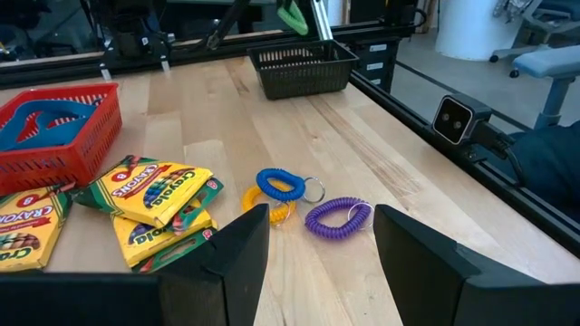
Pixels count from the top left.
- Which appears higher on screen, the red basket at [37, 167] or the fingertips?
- the red basket at [37, 167]
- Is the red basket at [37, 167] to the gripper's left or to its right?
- left
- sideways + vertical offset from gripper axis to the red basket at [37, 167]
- left 244 millimetres; down 37 millimetres
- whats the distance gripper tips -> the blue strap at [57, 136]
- about 330 millimetres
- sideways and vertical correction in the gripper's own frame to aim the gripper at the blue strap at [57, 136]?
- left 260 millimetres; down 20 millimetres
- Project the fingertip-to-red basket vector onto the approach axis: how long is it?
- about 151 millimetres
